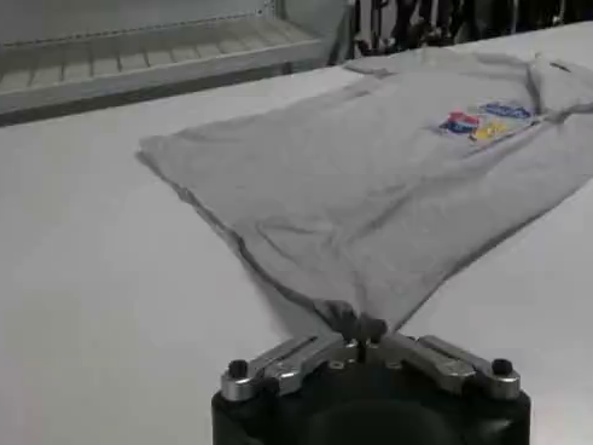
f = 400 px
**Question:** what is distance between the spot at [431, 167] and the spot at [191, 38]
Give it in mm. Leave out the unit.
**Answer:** 950

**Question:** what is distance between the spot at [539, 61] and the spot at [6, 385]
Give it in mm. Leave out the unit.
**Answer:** 685

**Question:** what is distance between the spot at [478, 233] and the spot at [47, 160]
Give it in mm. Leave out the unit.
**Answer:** 447

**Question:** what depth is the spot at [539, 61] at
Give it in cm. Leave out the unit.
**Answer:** 54.8

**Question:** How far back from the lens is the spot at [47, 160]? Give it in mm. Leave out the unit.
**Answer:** 458

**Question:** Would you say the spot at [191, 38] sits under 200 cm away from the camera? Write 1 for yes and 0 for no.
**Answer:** 1

